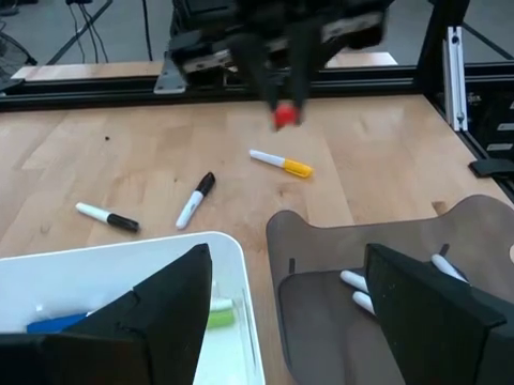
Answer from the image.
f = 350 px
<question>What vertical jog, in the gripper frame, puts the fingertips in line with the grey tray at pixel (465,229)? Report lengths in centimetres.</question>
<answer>Down 7.2 centimetres</answer>
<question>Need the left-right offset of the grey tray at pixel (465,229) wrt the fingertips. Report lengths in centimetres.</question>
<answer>Right 17.0 centimetres</answer>
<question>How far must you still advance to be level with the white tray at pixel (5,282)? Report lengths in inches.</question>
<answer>4.6 inches</answer>
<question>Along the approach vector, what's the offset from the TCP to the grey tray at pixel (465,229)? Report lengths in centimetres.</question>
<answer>17.0 centimetres</answer>
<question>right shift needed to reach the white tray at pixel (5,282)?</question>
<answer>No</answer>
